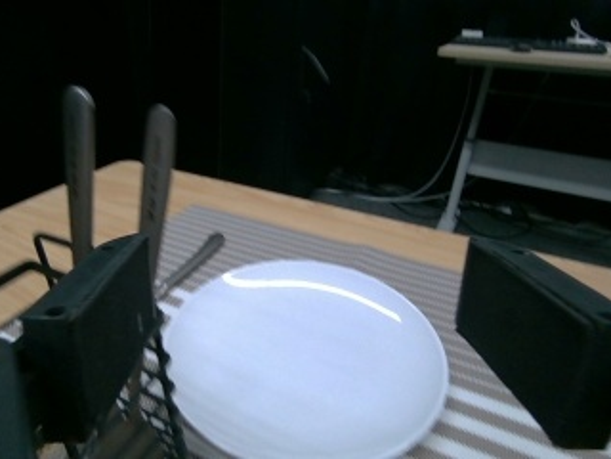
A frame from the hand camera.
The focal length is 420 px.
measured depth of point (241, 161): 159.3 centimetres
point (283, 306) depth estimate: 35.3 centimetres
point (140, 94)/point (281, 310) farther from lens: Point (140, 94)
point (449, 257) to point (241, 161) dist: 124.5 centimetres
